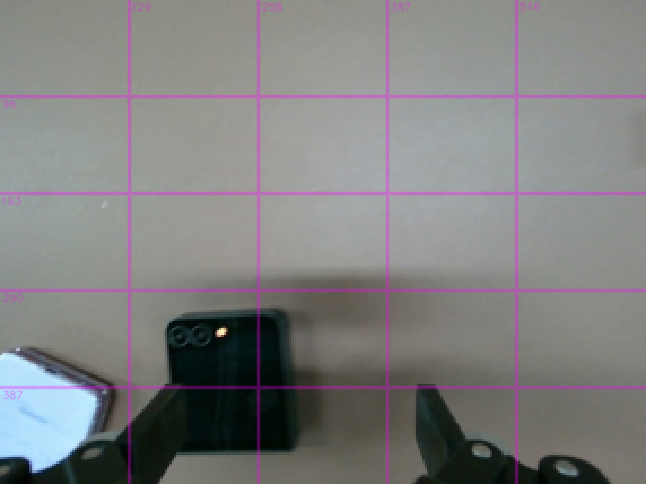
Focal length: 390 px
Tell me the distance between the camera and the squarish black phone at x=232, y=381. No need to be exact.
0.22 metres.
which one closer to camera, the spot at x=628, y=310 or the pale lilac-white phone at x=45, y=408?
The spot at x=628, y=310.
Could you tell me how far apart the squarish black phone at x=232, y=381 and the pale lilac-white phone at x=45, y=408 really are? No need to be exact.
0.13 metres.
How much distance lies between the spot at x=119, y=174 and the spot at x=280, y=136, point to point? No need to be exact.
0.10 metres.
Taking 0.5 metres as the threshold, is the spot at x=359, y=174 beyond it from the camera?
Nope.
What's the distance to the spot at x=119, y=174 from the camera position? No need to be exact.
0.24 metres.
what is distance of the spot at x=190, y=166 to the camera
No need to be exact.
0.24 metres.
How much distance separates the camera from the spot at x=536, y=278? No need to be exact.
0.22 metres.
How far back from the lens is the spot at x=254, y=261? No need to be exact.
0.24 metres.
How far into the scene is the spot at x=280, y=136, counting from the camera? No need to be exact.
0.23 metres.
